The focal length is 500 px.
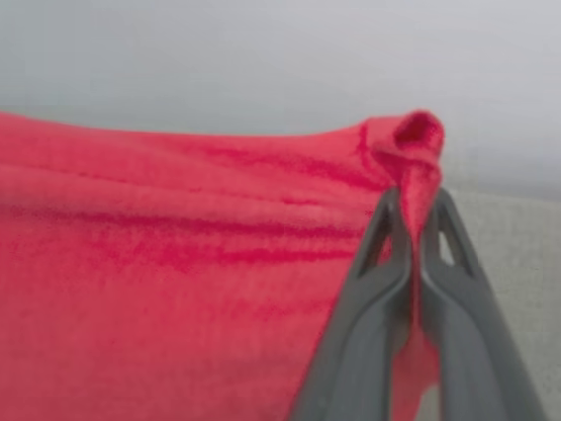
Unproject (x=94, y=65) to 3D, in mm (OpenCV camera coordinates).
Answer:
(-183, -148, 549)

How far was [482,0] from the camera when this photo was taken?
348 mm

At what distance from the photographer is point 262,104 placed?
1.681 ft

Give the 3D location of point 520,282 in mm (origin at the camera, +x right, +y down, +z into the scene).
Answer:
(159, 50, 310)

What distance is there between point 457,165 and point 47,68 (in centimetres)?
43.9

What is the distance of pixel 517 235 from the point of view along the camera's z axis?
0.337 m

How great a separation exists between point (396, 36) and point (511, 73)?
104 mm

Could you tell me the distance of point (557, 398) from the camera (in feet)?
0.853

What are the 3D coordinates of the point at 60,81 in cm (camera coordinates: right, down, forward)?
(-22.7, -13.8, 58.5)

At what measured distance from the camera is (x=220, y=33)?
461mm

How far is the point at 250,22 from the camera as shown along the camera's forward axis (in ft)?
1.448

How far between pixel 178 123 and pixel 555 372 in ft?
1.469

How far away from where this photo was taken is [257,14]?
43.2 cm

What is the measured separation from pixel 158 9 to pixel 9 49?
197mm

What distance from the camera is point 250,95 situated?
50.9cm

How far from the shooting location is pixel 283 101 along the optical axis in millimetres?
500
